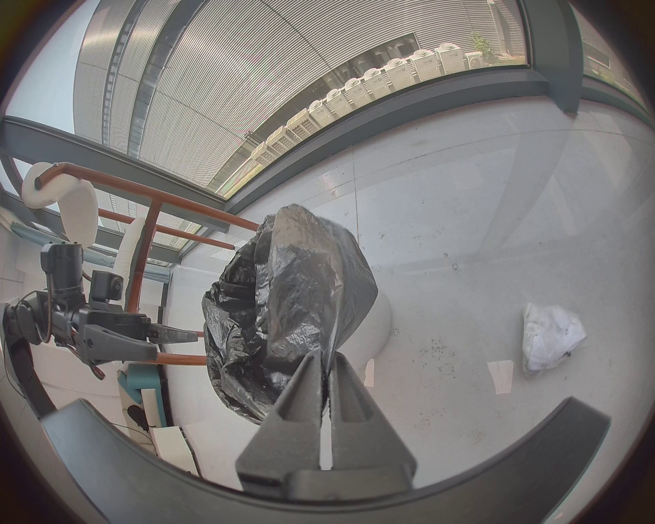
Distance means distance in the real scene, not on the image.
1. Between pixel (x=283, y=149) and pixel (x=206, y=251), how far is it?
36in
2. pixel (x=451, y=157) vs pixel (x=283, y=149), which is further away
Pixel (x=283, y=149)
3. i need the depth for pixel (x=384, y=305)
13in
4. Pixel (x=384, y=305) to pixel (x=431, y=267), how far?
5in
5. depth of pixel (x=431, y=267)
12in
6. Identify whichever of pixel (x=421, y=380) and pixel (x=206, y=142) lies farther from the camera.
Pixel (x=206, y=142)
7. What's the distance to pixel (x=206, y=251) from the camera position?
44in
